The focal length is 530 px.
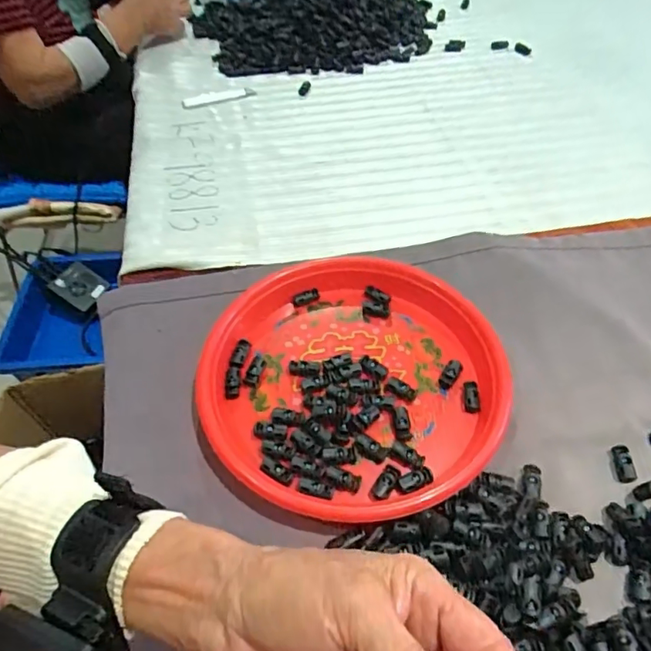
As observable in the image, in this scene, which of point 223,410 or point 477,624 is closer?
point 477,624

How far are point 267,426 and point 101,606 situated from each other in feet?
0.669

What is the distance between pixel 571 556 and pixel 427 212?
0.395 meters

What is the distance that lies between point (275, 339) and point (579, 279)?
1.036 ft

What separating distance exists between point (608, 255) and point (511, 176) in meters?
0.162

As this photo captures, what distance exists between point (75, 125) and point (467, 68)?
26.46 inches

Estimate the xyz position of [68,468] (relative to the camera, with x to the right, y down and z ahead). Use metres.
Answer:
(-0.144, 0.080, 0.295)

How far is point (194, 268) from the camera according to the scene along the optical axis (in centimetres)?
56.3

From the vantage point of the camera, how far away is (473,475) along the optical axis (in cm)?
39.1

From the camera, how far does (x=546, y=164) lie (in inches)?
26.67

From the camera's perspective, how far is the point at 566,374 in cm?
47.0

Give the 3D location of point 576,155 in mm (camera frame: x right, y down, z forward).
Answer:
(328, -222, 686)

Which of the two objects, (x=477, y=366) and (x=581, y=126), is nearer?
(x=477, y=366)

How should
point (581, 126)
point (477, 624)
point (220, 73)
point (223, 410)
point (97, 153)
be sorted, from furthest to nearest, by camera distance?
point (97, 153), point (220, 73), point (581, 126), point (223, 410), point (477, 624)

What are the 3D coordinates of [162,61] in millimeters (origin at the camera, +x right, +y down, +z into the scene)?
(-281, -455, 904)

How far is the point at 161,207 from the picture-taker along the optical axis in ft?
2.081

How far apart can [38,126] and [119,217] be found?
20.1cm

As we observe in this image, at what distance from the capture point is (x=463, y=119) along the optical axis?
756mm

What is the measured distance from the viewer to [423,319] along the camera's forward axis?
0.507m

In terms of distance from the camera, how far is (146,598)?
0.766 ft

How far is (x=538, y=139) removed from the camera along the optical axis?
2.359 feet

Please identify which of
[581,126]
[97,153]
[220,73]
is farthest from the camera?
[97,153]

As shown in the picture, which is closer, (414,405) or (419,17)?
(414,405)
